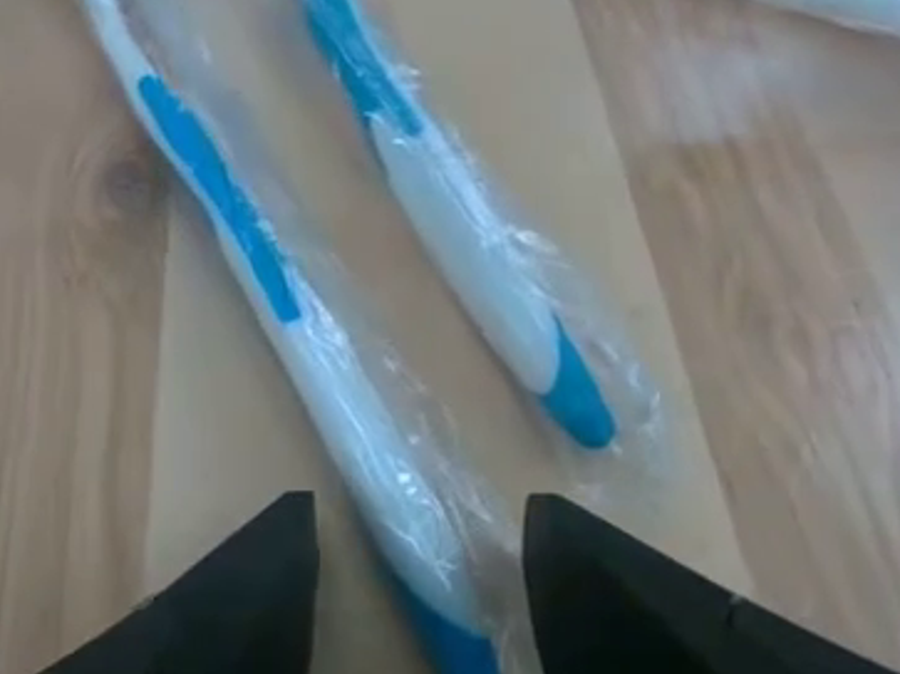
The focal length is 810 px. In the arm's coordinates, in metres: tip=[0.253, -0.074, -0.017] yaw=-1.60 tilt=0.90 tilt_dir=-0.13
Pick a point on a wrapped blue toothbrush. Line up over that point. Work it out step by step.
Wrapped blue toothbrush: at (306, 358)
Spot straight below the gripper: (431, 528)
Offset right in the picture ≈ -0.019 m
Offset up in the picture ≈ 0.019 m
Picture right, in the arm's axes = (cos(yaw), sin(yaw)) = (cos(-1.60), sin(-1.60)) = (-0.029, -1.000)
Picture up, in the arm's axes = (-sin(yaw), cos(yaw)) = (1.000, -0.029)
Move = offset right × picture right + offset up × picture up = -0.019 × (-0.029, -1.000) + 0.019 × (1.000, -0.029) = (0.020, 0.018) m
Target = tip + move = (0.253, -0.074) + (0.020, 0.018) = (0.273, -0.056) m
Length of the move = √(0.020² + 0.018²) = 0.027 m
Lined up before moving (within 0.02 m)? 0.027 ≥ 0.02, so no
